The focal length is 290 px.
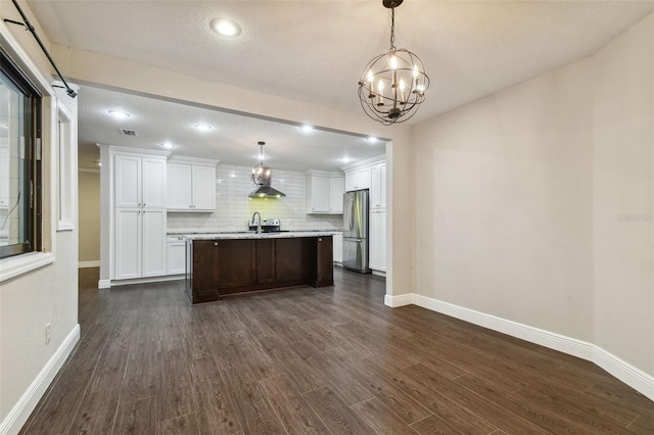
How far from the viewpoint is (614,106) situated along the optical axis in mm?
2197

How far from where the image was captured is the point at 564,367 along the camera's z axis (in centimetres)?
228

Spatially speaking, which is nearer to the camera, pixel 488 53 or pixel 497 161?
pixel 488 53

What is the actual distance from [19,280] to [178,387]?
1148 mm

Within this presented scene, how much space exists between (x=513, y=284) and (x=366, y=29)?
270cm

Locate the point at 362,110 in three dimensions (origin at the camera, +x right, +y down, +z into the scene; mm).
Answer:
(430, -1302, 3525)

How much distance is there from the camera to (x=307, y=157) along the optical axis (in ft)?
19.7

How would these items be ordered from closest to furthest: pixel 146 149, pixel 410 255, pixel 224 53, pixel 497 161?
pixel 224 53, pixel 497 161, pixel 410 255, pixel 146 149

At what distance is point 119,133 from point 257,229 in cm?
332

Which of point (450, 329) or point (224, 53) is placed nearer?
point (224, 53)

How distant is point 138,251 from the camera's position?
17.1 ft

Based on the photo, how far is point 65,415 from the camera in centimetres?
171

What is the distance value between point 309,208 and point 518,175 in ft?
17.3

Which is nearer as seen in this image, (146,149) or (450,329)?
(450,329)

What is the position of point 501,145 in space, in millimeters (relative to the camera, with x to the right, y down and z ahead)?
(1821, -753, 3021)

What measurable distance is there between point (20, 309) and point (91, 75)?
71.1 inches

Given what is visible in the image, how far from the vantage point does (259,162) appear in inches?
256

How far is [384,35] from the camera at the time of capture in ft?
6.84

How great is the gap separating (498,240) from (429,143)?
4.98 ft

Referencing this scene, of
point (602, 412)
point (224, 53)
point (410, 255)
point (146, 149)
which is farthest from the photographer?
point (146, 149)

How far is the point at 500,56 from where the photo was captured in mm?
2385

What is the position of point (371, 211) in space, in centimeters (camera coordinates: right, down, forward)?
(96, -12, 622)

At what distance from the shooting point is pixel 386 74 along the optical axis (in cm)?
266
